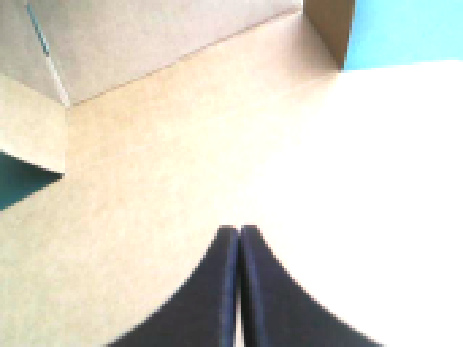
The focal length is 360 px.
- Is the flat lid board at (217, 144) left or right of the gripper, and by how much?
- Left by 1.5cm.
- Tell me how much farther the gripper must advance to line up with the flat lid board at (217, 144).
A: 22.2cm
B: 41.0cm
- A: 22.2cm
